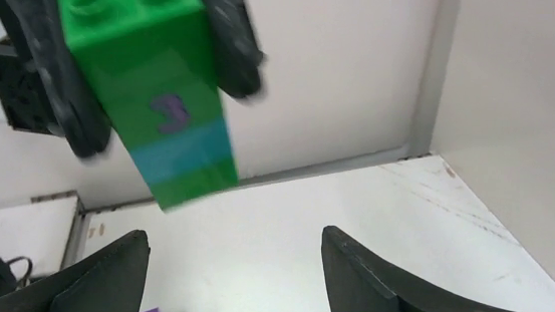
- the teal brick located at (189, 168) distance (gripper tips): 36 millimetres.
- required lateral move for the green brick located at (131, 37): Left.
